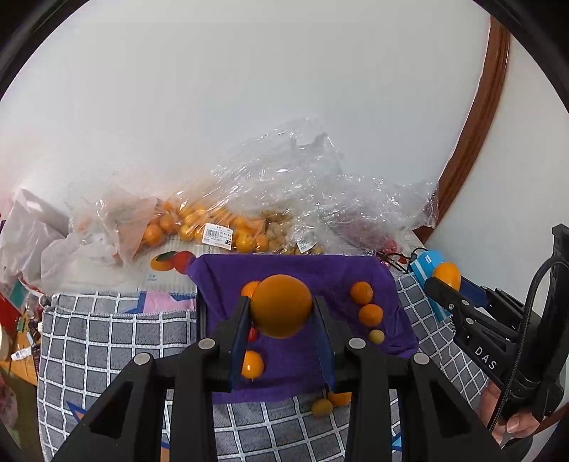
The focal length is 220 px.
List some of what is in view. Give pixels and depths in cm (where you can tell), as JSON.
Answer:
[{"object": "tiny red fruit", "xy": [253, 334]}, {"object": "grey checked mat", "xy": [117, 331], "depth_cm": 23.1}]

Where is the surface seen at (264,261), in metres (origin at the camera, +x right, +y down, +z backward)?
(-0.026, 0.023, -0.348)

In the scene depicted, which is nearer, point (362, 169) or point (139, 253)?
point (139, 253)

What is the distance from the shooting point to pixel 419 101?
34.4cm

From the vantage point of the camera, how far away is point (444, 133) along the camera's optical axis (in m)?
0.416

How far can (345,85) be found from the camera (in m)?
0.313

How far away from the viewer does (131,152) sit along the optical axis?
307 mm

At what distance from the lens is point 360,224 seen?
0.370 m

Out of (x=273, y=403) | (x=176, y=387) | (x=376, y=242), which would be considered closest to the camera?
(x=176, y=387)

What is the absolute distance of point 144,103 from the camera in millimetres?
255

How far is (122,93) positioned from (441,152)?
768 mm

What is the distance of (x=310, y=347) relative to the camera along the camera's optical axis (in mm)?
290

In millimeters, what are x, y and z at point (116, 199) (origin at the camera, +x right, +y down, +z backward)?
(-226, -65, -234)

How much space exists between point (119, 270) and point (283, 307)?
0.332 m

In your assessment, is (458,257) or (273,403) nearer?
(273,403)

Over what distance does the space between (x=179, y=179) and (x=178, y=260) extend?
159mm

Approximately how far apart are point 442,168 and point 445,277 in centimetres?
56.8

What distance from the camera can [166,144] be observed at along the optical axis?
12.73 inches
